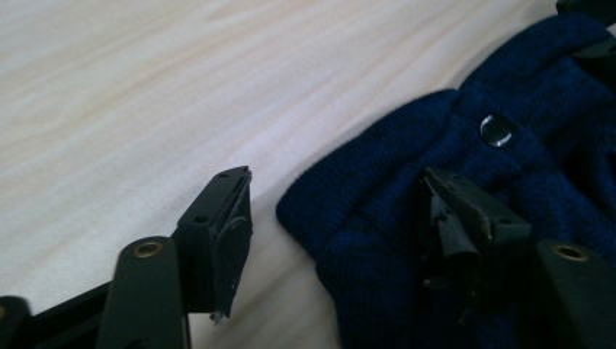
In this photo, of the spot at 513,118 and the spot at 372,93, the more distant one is the spot at 372,93.
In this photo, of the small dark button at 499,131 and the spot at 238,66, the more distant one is the spot at 238,66.
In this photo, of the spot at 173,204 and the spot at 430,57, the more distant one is the spot at 430,57.
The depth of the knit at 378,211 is 9.2 cm.
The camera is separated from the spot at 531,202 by 8.6 cm.
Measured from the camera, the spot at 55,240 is 10.2 cm away.
